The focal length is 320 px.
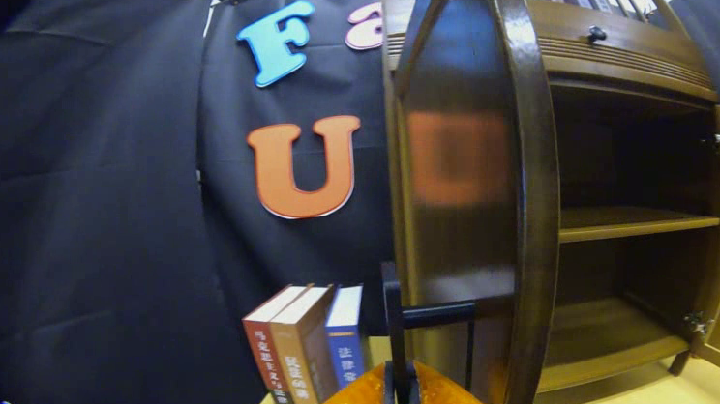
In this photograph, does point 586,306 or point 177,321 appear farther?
point 177,321

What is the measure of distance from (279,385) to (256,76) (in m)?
0.864

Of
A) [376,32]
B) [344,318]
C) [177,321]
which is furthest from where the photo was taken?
[376,32]

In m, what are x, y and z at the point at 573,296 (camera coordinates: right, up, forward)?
(0.504, -0.249, 0.577)

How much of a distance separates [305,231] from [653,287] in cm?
87.4

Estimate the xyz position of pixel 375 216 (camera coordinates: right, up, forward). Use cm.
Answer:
(4.0, -4.0, 78.4)

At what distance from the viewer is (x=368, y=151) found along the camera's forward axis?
78.1 cm

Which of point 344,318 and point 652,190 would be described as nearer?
point 344,318

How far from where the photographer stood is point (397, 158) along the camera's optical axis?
0.327m

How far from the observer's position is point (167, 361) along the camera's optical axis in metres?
0.564

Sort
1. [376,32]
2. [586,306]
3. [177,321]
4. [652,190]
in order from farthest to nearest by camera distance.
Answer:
[376,32] → [177,321] → [586,306] → [652,190]

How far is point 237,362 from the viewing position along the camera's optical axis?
751 millimetres

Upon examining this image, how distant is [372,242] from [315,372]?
457 millimetres

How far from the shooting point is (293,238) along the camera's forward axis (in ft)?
2.661

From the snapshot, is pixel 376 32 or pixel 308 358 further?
pixel 376 32

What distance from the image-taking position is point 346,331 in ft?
1.092

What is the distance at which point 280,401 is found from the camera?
37.2 cm

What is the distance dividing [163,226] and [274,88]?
1.666ft

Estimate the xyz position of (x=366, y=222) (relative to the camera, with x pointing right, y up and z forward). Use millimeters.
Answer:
(16, -60, 788)

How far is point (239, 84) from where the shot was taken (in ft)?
2.672

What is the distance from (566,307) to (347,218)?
1.982ft

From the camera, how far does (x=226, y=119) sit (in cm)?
80.7

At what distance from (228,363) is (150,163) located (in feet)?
2.121
